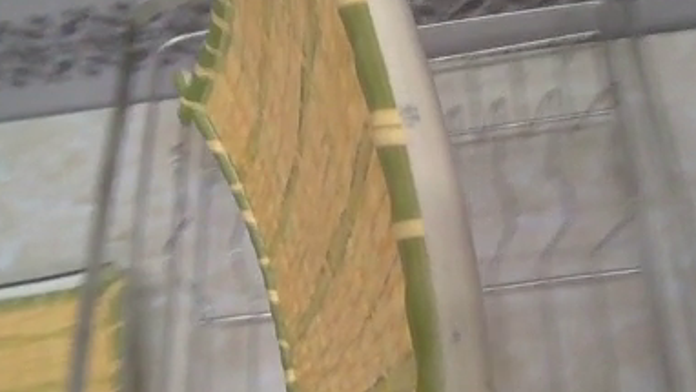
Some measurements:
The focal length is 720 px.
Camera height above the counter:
43.7 centimeters
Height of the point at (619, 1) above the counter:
3.3 centimeters
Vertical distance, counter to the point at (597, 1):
3.6 centimeters
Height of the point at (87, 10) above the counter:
10.2 centimeters
